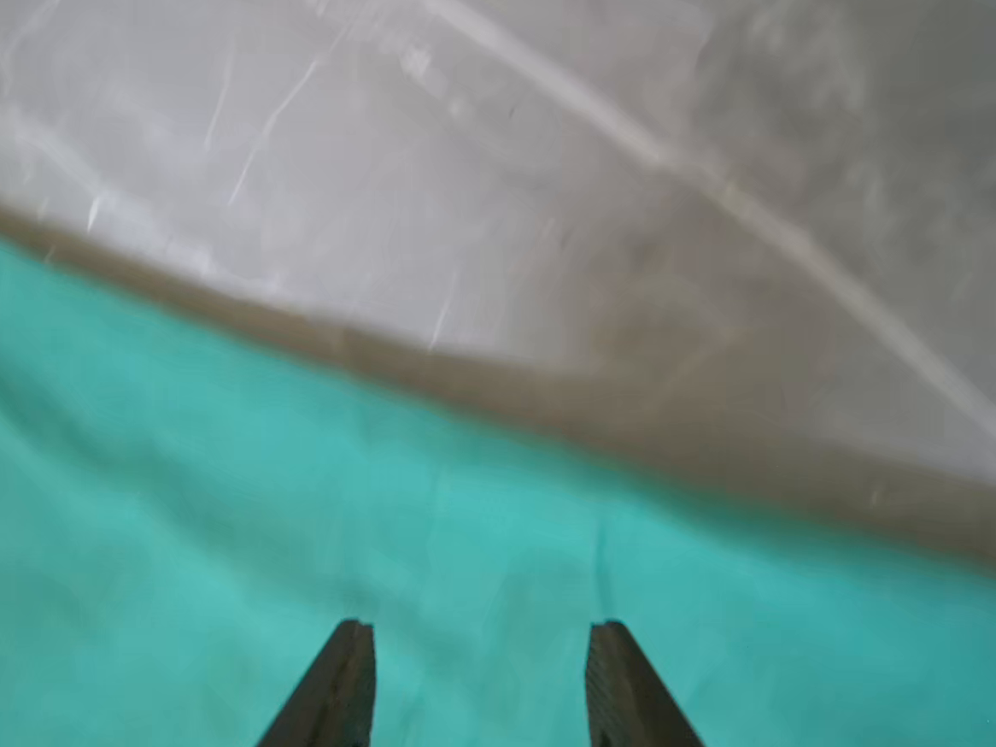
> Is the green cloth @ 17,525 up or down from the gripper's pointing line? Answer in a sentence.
Shift down.
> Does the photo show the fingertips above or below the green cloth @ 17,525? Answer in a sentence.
The fingertips appear below the green cloth @ 17,525 in the photo.
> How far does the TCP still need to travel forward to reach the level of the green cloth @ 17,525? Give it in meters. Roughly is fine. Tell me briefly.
Approx. 0.08 meters.
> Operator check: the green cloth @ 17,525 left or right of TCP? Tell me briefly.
Left, that's it.
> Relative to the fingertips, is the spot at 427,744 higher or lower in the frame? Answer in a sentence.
In the frame, the spot at 427,744 appears lower than the fingertips.
